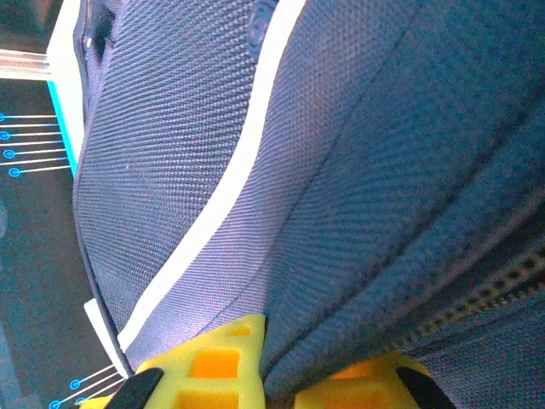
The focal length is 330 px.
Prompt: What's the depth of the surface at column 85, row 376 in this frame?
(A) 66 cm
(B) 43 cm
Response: A

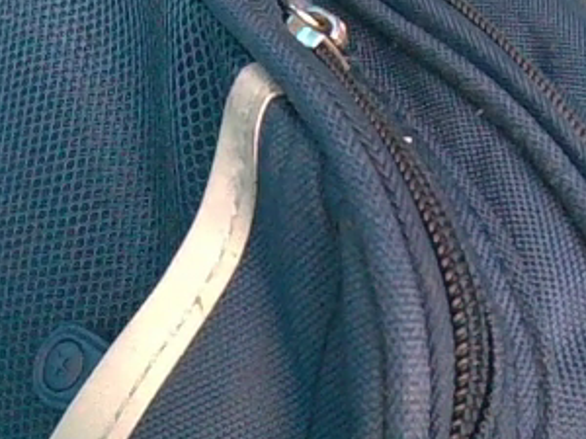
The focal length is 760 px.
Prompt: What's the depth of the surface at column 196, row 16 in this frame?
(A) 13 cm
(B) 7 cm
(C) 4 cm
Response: A

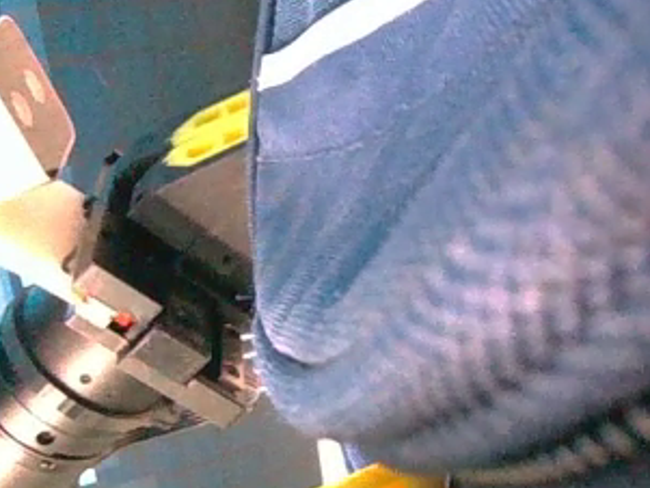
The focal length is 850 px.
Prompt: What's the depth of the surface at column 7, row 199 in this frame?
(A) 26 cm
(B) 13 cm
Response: A

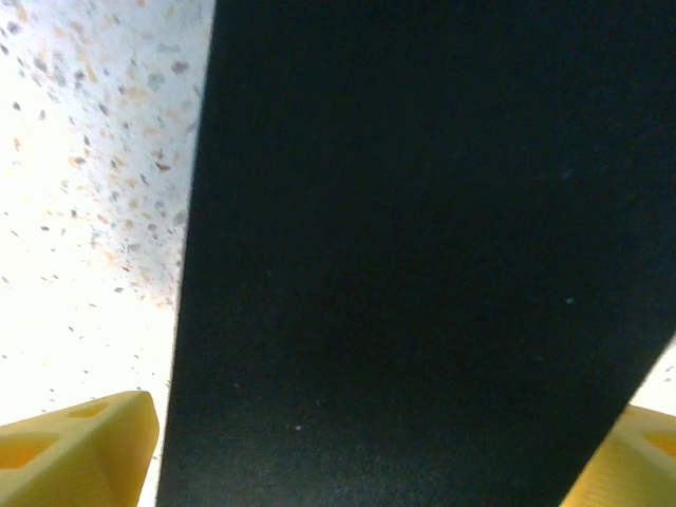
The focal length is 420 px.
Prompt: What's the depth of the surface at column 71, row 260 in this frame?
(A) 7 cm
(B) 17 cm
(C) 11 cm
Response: C

